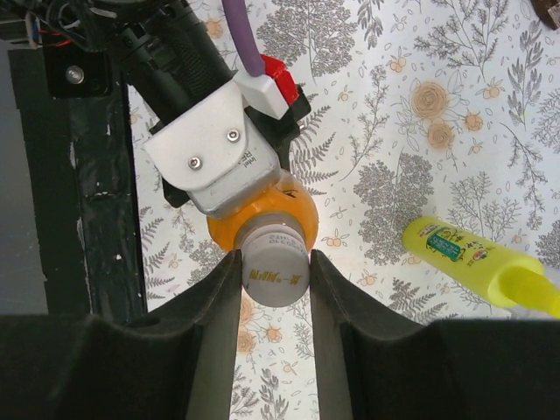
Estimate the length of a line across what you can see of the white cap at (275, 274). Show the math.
Actual size ~ 3.5 cm
Endpoints: (274, 224), (276, 306)
Apparent size = sqrt((276 - 274)**2 + (306 - 224)**2) = 82 px
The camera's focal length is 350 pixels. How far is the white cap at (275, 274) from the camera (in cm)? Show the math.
Distance = focal length * actual size / apparent size = 350 * 3.5 / 82 = 14.9 cm
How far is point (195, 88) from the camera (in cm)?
20.0
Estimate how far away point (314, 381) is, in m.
0.424
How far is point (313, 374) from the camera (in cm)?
42.3
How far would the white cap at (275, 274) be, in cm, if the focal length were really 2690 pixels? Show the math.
Distance = focal length * actual size / apparent size = 2690 * 3.5 / 82 = 114.8 cm
